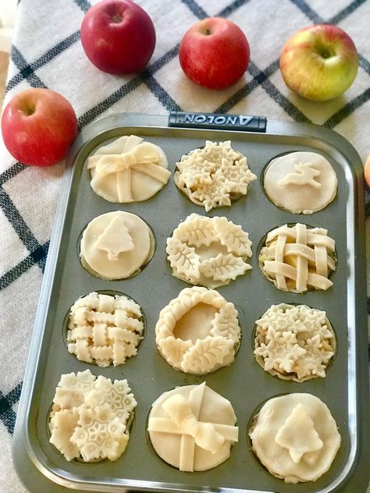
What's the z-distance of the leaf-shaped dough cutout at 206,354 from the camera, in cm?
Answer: 77.8 cm.
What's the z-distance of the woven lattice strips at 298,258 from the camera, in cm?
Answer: 81.6 cm.
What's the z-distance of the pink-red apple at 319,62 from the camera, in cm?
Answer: 89.7 cm.
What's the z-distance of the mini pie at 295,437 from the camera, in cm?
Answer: 75.5 cm.
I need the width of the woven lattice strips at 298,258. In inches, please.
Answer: 2.7 in.
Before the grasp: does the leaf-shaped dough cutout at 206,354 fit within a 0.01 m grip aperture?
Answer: No.
